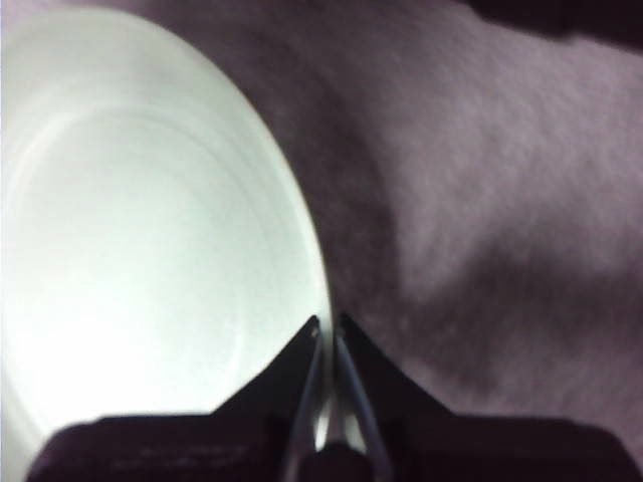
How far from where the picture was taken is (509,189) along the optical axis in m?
0.114

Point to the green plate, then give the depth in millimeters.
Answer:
(152,252), 163 millimeters

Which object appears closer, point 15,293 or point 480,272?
point 480,272

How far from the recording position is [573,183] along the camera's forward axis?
107mm

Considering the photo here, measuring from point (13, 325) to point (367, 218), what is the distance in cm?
16.0

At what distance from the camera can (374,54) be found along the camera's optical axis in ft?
0.433

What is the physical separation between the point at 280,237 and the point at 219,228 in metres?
0.023

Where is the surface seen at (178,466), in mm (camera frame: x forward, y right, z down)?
(53, -18, 27)

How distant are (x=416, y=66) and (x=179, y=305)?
0.362ft

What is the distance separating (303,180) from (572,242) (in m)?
0.077

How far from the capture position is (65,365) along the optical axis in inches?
7.13

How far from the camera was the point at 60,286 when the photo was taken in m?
0.180

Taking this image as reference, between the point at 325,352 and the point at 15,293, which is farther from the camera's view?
the point at 15,293

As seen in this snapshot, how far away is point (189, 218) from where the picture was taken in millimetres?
156

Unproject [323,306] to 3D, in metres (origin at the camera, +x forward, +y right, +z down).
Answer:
(0.137, -0.002, 0.020)

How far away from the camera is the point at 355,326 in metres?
0.121

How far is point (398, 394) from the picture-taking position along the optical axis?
8.7 centimetres

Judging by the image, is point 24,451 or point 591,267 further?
point 24,451
